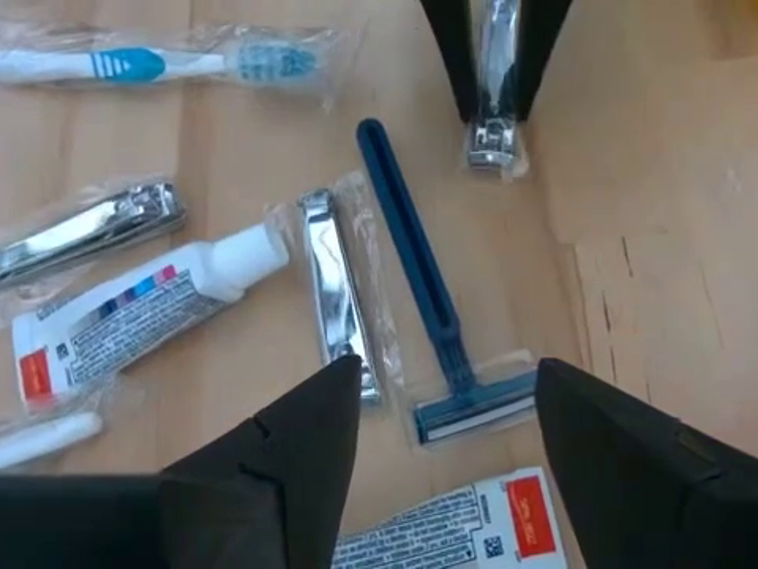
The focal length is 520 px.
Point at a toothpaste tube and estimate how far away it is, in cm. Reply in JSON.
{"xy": [79, 339], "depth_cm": 16.7}
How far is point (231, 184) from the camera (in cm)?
19.4
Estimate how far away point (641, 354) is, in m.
0.158
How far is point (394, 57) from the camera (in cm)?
20.5
